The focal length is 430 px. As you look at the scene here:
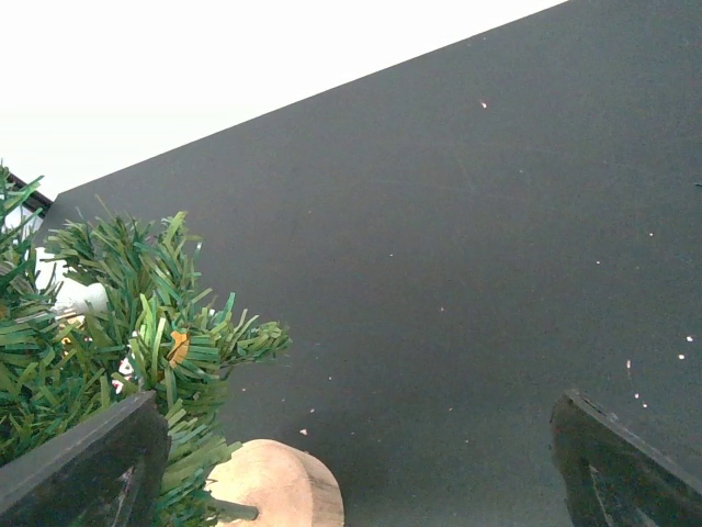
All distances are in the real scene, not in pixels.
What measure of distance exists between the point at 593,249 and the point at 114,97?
668 mm

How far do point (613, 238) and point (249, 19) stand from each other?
48.5 cm

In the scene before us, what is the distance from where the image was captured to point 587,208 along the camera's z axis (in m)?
0.351

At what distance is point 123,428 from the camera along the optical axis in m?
0.077

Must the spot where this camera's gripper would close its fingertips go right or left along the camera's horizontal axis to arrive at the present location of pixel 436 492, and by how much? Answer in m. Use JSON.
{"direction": "right", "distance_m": 0.058}

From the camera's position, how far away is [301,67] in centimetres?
59.1

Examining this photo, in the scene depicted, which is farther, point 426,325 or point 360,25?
point 360,25

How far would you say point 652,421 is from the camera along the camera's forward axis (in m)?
0.261

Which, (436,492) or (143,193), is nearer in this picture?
(436,492)

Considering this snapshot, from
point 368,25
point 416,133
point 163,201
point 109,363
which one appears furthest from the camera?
point 163,201

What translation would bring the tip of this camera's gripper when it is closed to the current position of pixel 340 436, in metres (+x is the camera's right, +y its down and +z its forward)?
(-0.008, 0.102, 0.242)

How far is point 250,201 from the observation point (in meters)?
0.546

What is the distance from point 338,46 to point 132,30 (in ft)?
0.884

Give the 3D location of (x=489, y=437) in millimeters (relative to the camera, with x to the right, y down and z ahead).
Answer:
(98, 119, 294)

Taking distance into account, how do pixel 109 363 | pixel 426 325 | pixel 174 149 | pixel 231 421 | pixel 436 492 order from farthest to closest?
pixel 174 149, pixel 231 421, pixel 426 325, pixel 436 492, pixel 109 363

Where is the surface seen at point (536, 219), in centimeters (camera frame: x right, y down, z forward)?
(16.2, -3.9, 36.5)

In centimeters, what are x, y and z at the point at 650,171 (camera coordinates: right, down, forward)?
(24.7, -7.6, 34.5)

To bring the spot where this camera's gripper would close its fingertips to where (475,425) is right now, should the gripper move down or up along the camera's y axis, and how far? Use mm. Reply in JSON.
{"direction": "down", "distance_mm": 80}

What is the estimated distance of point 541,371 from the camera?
30.2cm

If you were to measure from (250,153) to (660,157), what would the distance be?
1.559 feet

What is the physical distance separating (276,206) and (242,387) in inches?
8.62

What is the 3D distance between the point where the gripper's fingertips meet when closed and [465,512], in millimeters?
234

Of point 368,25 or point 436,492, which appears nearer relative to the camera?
point 436,492

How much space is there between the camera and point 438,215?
41.1 cm

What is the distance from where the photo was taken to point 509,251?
36.0 cm

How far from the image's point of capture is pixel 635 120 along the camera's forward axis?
0.376 m

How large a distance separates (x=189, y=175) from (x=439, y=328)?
1.541 ft
